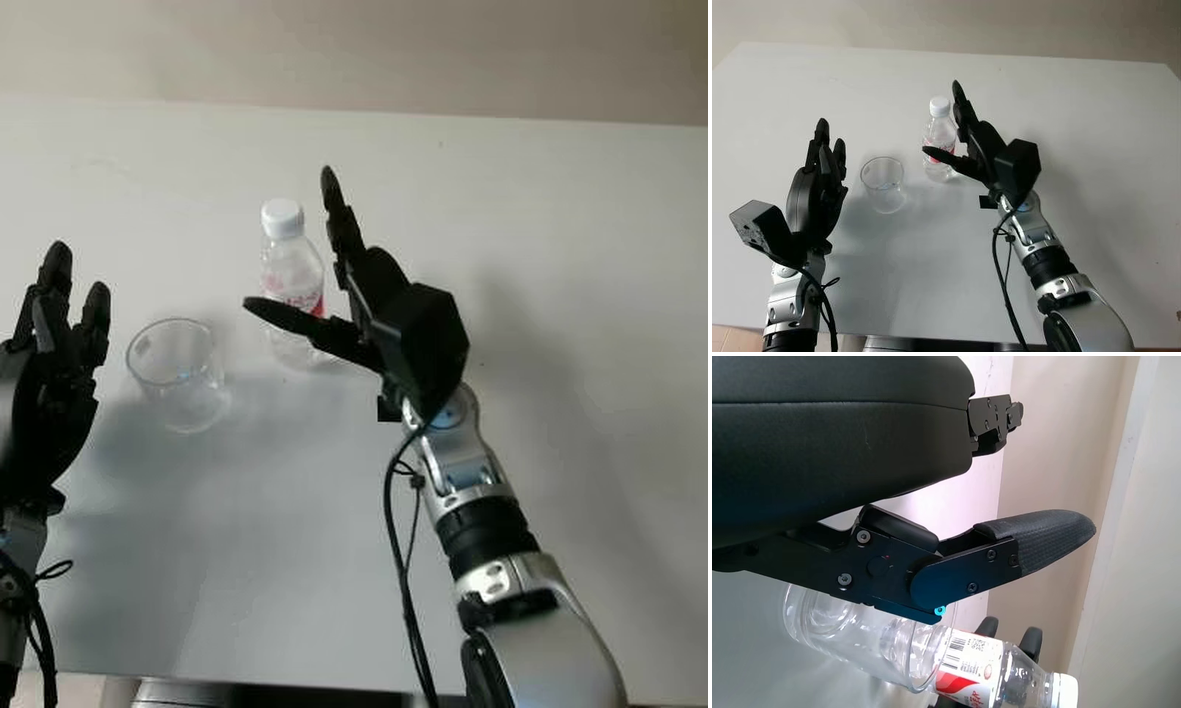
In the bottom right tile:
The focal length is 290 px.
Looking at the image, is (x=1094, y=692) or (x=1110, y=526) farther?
(x=1094, y=692)

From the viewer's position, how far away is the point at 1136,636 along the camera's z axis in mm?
634

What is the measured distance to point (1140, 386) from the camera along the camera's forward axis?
0.411 m

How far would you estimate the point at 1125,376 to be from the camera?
1.592 feet

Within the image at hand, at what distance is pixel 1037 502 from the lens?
61.9cm

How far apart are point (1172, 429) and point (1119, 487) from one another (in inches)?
7.19

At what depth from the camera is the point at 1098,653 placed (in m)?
0.663

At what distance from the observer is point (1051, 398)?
0.558m

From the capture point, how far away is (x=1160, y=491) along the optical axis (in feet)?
1.768

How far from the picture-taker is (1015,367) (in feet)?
1.798

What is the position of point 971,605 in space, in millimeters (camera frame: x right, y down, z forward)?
(50, 141, 542)

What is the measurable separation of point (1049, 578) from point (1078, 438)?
31.2 centimetres

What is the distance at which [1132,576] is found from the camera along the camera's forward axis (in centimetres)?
60.3

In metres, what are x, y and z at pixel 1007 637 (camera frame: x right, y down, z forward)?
(0.157, 0.272, 0.723)

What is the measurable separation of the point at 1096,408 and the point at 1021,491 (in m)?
0.207

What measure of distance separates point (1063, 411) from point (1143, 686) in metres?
0.643

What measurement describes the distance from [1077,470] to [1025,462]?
10.4 cm

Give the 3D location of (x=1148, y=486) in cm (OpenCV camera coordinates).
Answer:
(38.8, -8.3, 54.3)

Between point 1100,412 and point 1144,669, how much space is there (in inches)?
22.55

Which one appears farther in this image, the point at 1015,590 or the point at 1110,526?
the point at 1015,590
